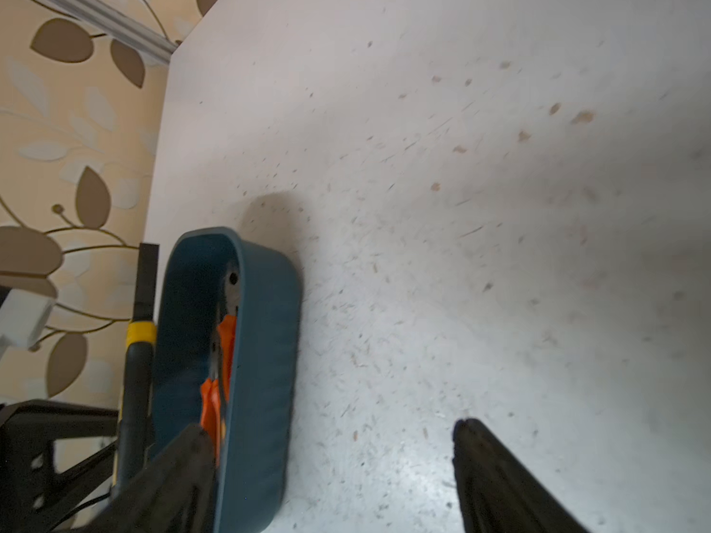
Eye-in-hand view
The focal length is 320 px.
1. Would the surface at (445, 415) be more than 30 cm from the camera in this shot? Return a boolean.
False
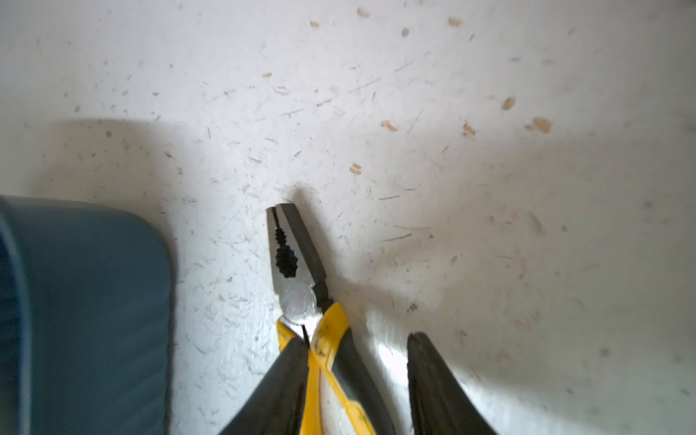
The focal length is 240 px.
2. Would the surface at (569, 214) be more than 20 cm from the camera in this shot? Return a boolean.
False
